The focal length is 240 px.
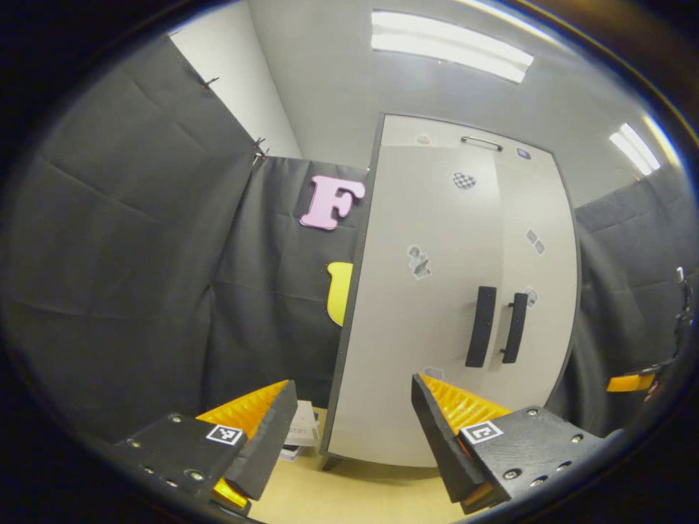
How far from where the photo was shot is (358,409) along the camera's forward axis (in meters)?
0.372

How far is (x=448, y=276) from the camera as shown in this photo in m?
0.403

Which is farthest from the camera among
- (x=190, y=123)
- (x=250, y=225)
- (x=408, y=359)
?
(x=250, y=225)

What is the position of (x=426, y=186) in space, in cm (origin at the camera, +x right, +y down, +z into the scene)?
(16.2, -18.0, 44.6)

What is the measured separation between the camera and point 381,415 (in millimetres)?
363

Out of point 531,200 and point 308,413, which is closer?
point 531,200

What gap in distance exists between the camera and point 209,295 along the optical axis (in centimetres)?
85.8

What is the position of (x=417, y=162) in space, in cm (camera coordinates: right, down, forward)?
(15.3, -25.4, 46.4)

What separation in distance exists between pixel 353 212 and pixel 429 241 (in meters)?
0.766

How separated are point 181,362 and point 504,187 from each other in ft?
3.956

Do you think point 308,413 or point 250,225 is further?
point 250,225

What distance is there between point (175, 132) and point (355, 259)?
2.812 ft

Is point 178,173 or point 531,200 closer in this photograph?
point 531,200

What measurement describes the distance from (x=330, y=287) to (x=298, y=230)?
1.130 feet

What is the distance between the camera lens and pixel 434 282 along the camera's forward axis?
0.405m

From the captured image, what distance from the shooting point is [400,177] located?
0.461 meters

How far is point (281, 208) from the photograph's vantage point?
1093 mm

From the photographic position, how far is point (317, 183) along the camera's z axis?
3.807 feet

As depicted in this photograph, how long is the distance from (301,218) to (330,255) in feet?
0.835

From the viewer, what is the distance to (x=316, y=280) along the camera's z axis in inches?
39.70

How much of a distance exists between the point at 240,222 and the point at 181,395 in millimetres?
936

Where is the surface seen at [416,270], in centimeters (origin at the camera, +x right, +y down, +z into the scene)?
(12.3, 1.7, 41.4)

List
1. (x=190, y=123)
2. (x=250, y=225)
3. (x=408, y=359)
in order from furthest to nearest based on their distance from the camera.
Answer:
1. (x=250, y=225)
2. (x=190, y=123)
3. (x=408, y=359)
